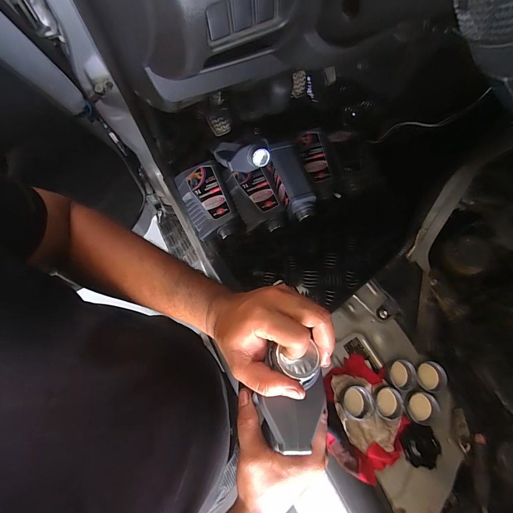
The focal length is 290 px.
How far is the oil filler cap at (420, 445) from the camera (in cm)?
46.8
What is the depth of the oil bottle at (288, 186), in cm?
72.8
